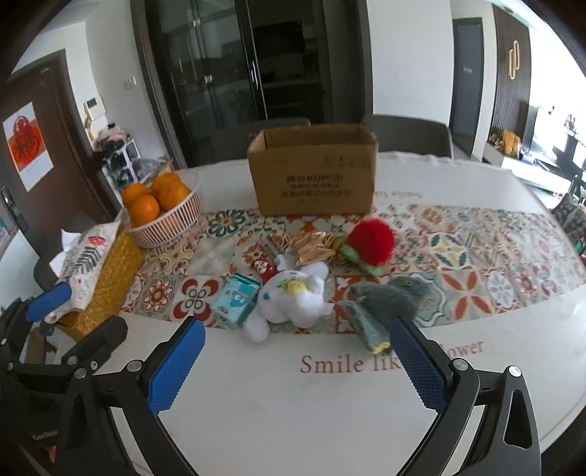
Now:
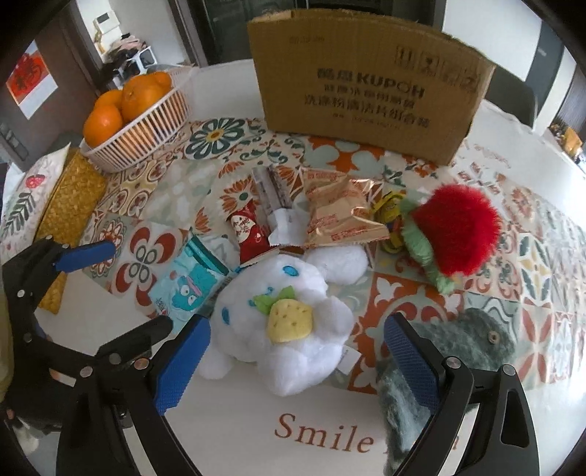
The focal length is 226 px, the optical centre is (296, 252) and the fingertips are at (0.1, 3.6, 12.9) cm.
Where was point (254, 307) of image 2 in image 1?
[280, 287]
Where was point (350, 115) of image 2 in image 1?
[307, 199]
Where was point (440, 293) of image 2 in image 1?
[375, 277]
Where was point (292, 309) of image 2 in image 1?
[296, 282]
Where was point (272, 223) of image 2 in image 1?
[277, 261]
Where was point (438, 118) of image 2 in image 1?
[354, 188]
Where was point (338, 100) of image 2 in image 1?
[299, 192]
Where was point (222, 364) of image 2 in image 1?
[264, 330]
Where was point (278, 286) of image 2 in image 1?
[288, 278]
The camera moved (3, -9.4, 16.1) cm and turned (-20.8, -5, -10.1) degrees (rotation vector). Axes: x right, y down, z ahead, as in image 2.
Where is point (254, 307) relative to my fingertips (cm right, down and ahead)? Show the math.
Match in image 1: (280, 287)
Lens distortion: small
With the camera's turn undone = (280, 287) rotated by (20.8, 5, 10.1) degrees = (301, 203)
Parallax in y = 203 − 307 = -104 px
Pixels from centre = 203 − 252 = -49 px
Depth = (focal length × move down − pixels from centre × move ahead) / parallax = (226 × (-9.4) − (-49) × 16.1) / (-104) = (-2124.4 − (-788.9)) / (-104) = -1335.5 / (-104) = 12.8 cm
Right of the camera ≈ -2.5 cm
Down from the camera ≈ 3.3 cm
From the fingertips = (right, down, depth) − fingertips = (-2.5, 3.3, 12.8) − (0.1, 3.6, 12.9) = (-2.6, -0.3, -0.1) cm
Would closing now pinch that exact spot? maybe
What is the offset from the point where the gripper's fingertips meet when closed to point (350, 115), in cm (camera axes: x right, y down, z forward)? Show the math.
Match in image 1: (307, 199)
Lens distortion: too large to triangulate
Depth ≈ 20.1 cm
Right of the camera ≈ 5.7 cm
Down from the camera ≈ -14.4 cm
From the fingertips = (right, down, depth) − fingertips = (5.7, -14.4, 20.1) − (0.1, 3.6, 12.9) = (5.6, -18.0, 7.2) cm
Would closing now pinch that exact spot? no
